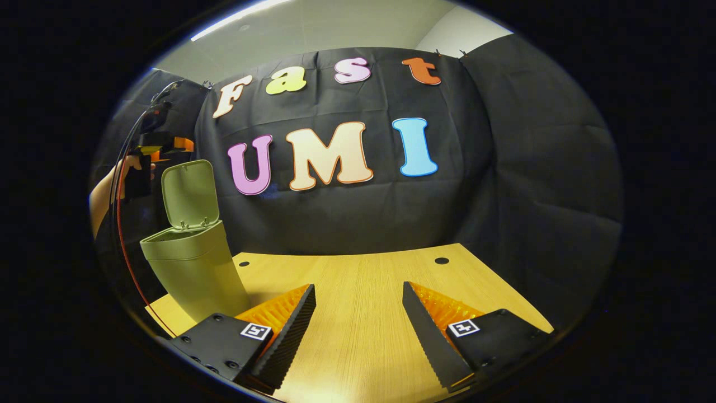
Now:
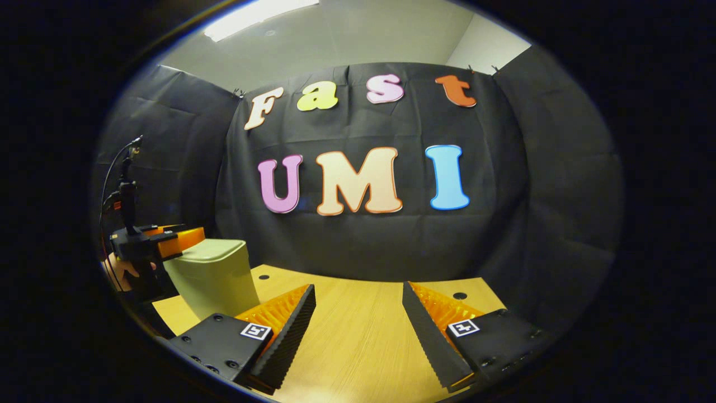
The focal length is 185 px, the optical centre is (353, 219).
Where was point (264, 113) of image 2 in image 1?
[232, 100]
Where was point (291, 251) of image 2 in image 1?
[266, 232]
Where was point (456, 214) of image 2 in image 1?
[426, 180]
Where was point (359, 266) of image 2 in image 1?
[337, 239]
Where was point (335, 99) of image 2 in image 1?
[304, 82]
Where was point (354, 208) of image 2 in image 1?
[327, 180]
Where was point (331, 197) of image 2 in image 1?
[303, 172]
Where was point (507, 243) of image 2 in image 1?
[480, 208]
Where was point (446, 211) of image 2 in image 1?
[416, 178]
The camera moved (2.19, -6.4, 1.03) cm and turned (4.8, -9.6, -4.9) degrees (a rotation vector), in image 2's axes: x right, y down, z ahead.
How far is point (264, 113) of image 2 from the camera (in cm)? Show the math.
Match in image 1: (232, 100)
Lens distortion: too large to triangulate
Depth ≈ 85.6 cm
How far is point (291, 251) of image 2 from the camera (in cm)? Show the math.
Match in image 1: (266, 232)
Lens distortion: too large to triangulate
Depth ≈ 81.3 cm
